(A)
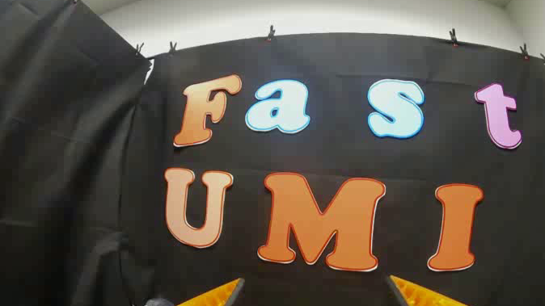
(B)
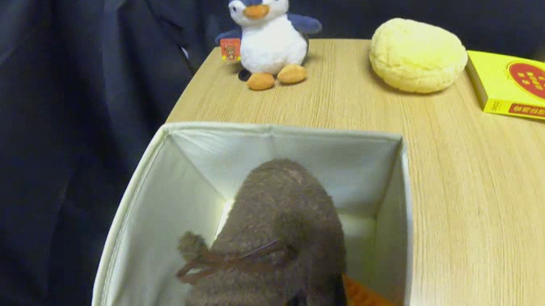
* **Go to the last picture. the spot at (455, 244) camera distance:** 25 centimeters.
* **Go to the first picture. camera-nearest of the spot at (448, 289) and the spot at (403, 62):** The spot at (448, 289).
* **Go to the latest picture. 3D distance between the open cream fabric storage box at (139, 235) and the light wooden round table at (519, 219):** 45 centimeters.
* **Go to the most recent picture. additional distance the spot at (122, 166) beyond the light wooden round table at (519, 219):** 54 centimeters.
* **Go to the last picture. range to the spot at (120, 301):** 16 centimeters.
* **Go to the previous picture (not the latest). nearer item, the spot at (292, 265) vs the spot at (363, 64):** The spot at (292, 265).
